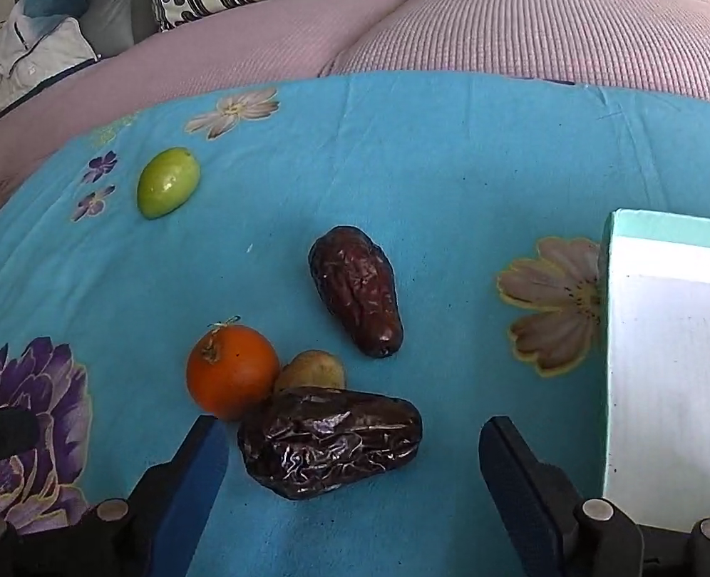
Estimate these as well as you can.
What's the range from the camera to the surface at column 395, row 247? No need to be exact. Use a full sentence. In this image, the depth of the surface at column 395, row 247 is roughly 20 cm.
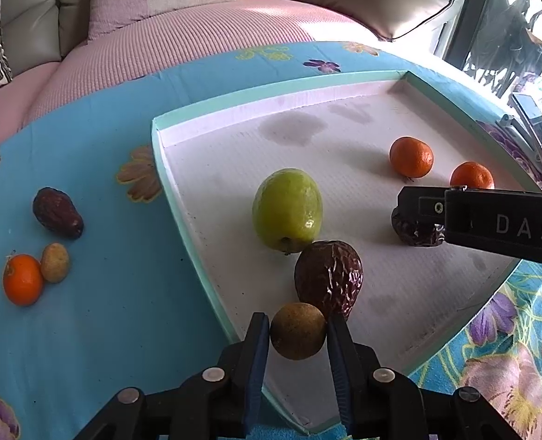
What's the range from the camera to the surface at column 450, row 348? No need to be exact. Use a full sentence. In this image, the depth of the surface at column 450, row 348 is roughly 13 cm.
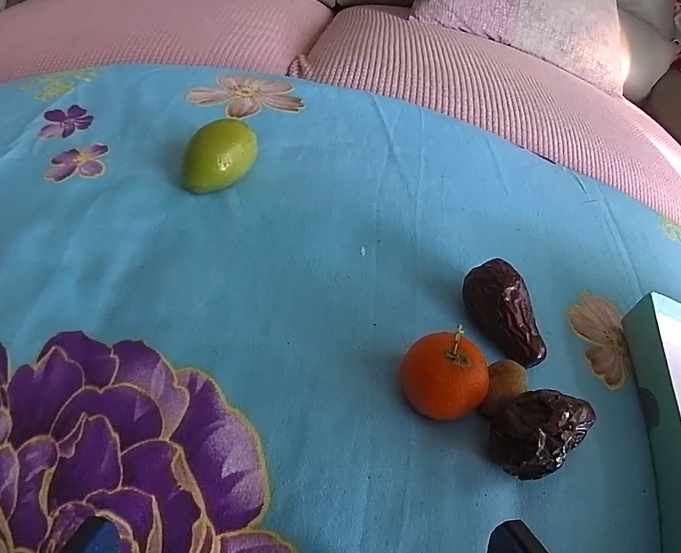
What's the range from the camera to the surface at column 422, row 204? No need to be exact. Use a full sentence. In this image, the depth of the surface at column 422, row 204 is roughly 27 cm.
